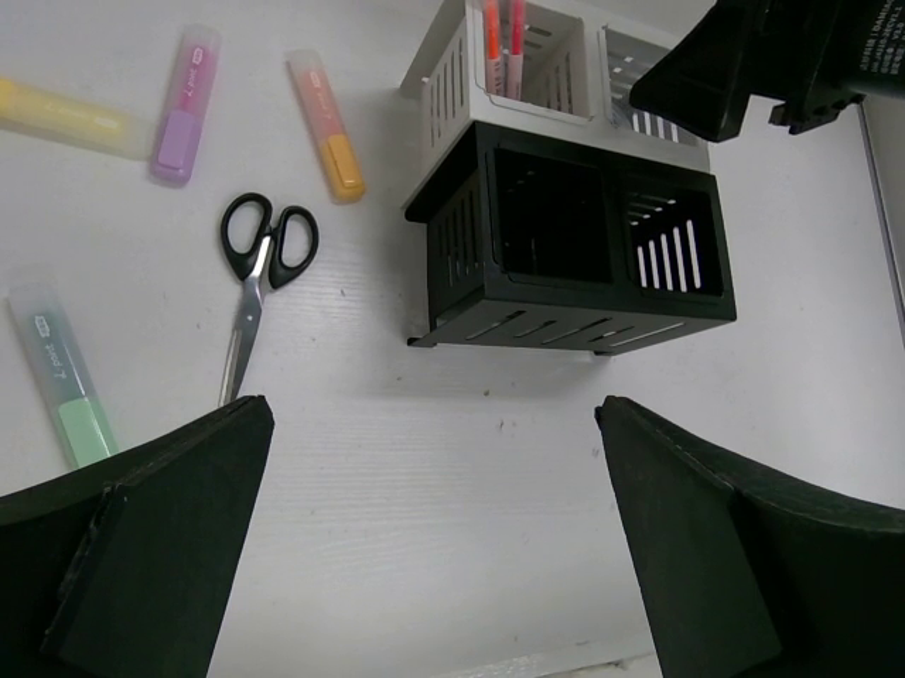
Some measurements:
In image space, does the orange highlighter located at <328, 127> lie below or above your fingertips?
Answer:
Above.
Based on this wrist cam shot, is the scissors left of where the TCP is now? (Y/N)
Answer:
Y.
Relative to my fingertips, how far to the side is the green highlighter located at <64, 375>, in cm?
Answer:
21.4 centimeters left.
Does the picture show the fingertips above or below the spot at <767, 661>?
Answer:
Above.
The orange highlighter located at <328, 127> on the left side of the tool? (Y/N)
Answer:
Y.
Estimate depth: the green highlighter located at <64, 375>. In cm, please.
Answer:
Around 30.7 centimeters.
